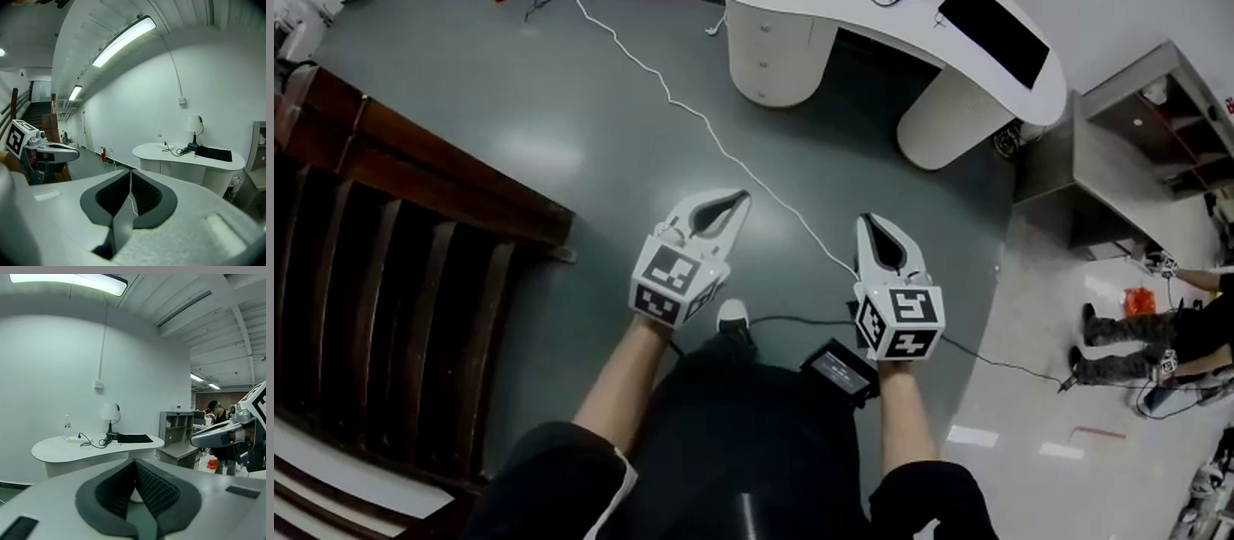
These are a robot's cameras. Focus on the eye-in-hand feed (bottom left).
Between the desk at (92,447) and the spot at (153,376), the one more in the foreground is the desk at (92,447).
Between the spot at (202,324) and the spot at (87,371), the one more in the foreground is the spot at (87,371).
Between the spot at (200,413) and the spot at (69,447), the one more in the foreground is the spot at (69,447).
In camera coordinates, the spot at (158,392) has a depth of 1.64 m.
